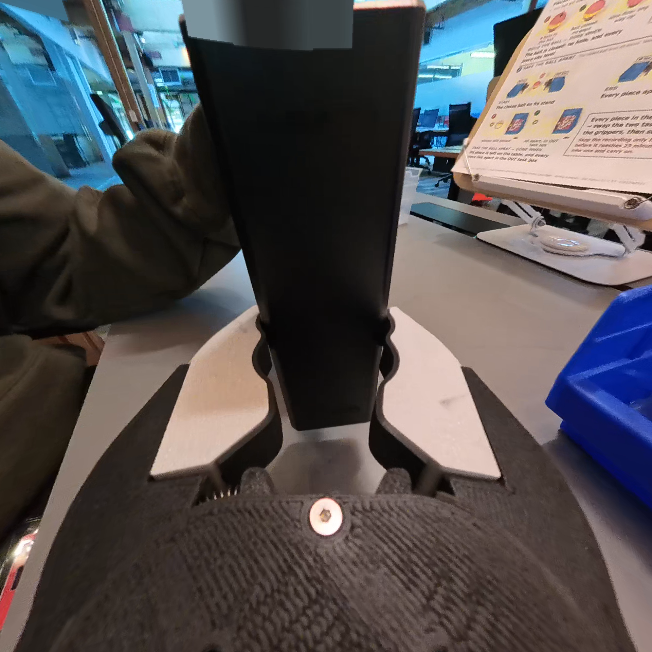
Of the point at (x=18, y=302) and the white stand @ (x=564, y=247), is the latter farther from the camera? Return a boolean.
True
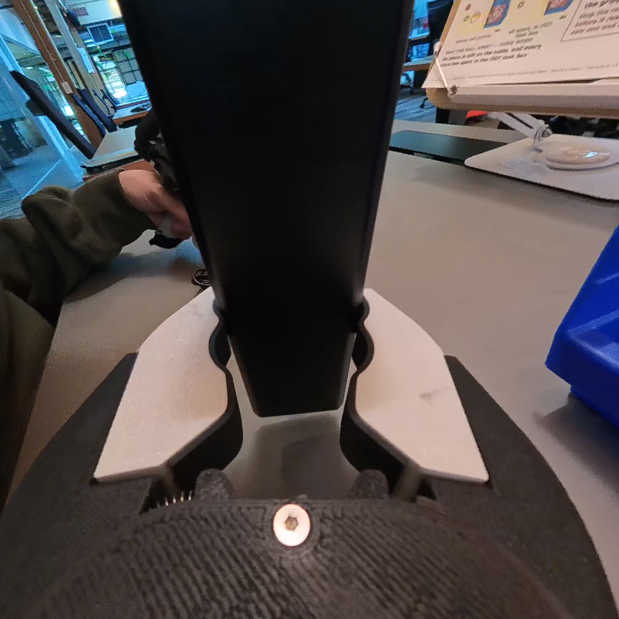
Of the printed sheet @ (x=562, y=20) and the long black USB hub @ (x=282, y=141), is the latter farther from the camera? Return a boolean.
False
